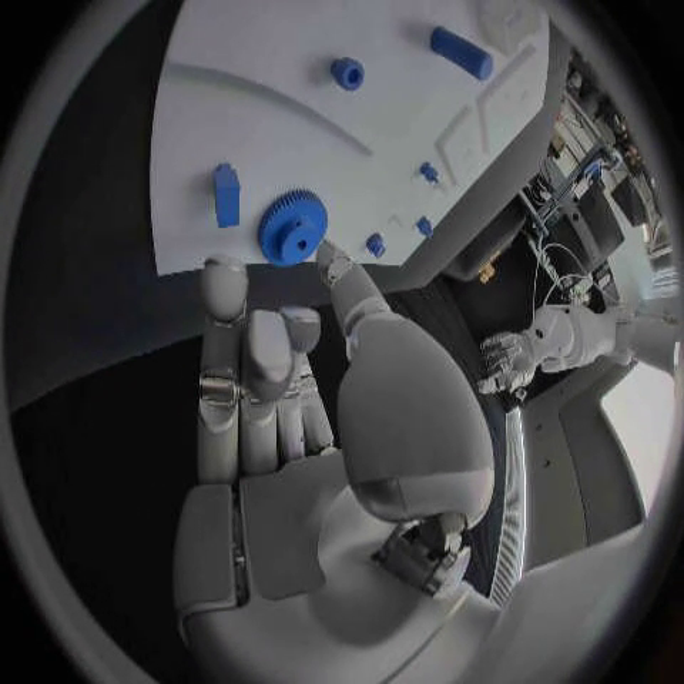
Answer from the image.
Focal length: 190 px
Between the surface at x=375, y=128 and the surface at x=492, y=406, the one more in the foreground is the surface at x=375, y=128.
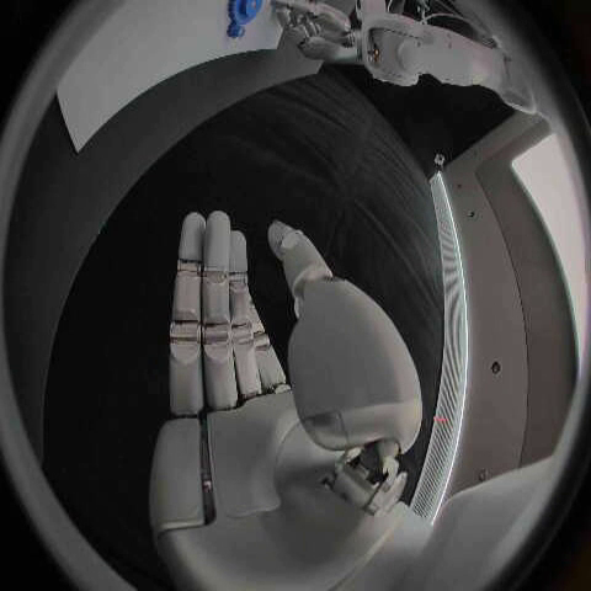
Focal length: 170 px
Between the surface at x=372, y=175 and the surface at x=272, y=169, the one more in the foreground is the surface at x=272, y=169.
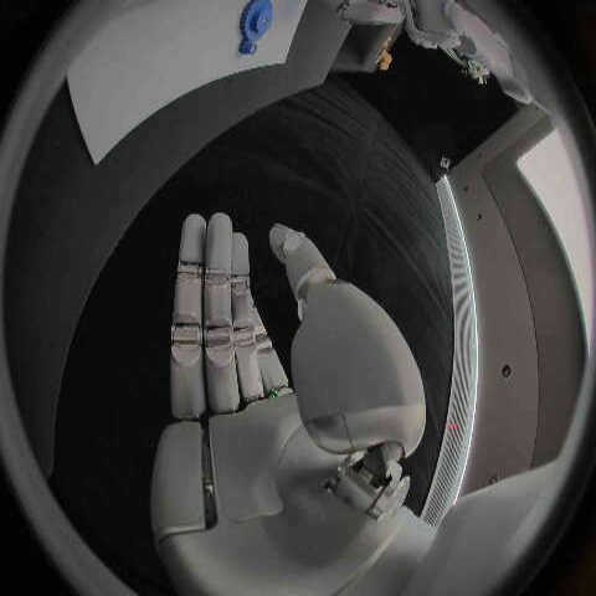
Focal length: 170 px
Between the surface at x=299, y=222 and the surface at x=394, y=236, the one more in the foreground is the surface at x=299, y=222.
